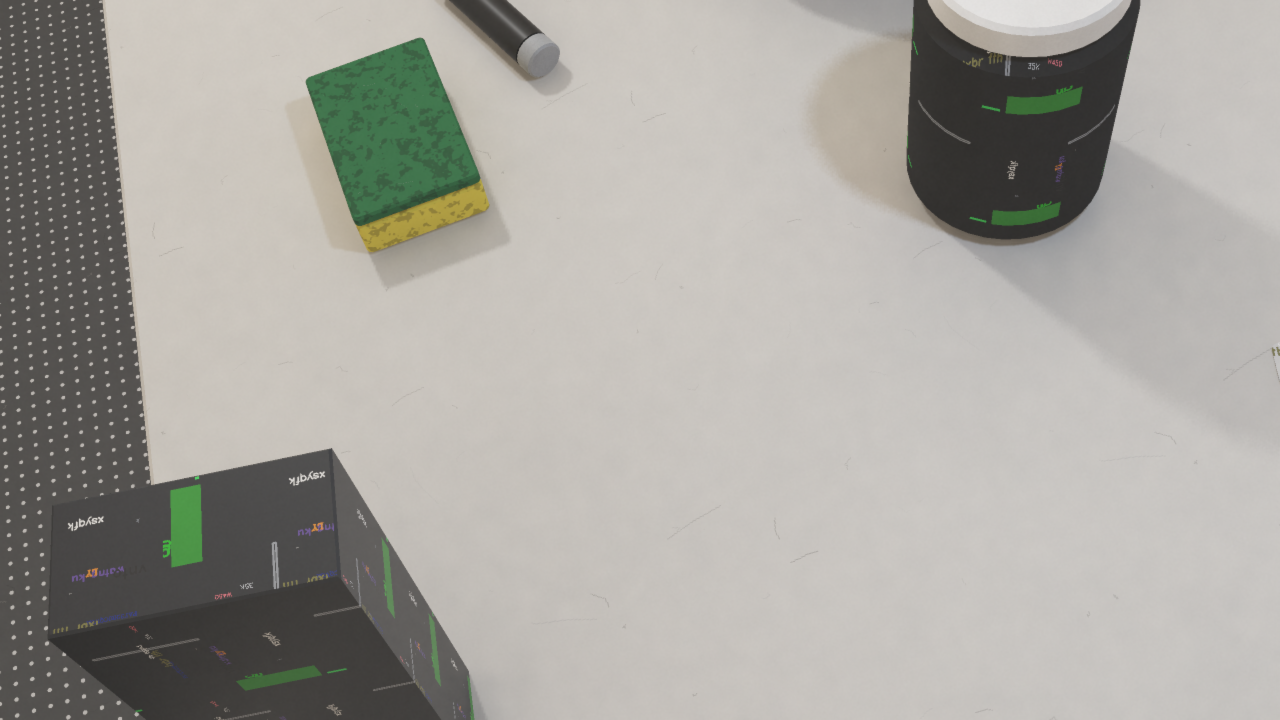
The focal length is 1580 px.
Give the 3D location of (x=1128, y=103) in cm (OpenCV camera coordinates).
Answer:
(21.2, -11.1, 68.3)

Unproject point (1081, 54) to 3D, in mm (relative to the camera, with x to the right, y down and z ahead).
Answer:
(157, -108, 560)

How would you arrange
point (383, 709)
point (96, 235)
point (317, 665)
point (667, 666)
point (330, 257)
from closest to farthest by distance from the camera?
point (317, 665) < point (383, 709) < point (667, 666) < point (330, 257) < point (96, 235)

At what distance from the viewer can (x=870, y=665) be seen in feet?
1.865

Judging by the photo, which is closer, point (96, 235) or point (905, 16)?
point (905, 16)

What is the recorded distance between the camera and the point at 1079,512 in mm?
589

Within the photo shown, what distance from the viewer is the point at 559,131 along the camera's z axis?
711 mm

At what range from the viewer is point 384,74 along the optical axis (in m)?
0.705

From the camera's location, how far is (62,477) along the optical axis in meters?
1.496

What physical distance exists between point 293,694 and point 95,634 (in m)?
0.075

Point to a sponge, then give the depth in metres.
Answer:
(396, 145), 0.684 metres

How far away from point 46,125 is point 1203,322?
1.429 metres

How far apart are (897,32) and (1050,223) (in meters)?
0.131

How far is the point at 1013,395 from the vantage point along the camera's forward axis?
2.025ft

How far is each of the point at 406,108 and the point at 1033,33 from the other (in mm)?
281

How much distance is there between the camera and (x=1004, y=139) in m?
0.593

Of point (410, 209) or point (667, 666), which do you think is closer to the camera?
point (667, 666)

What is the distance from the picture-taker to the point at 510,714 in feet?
1.886
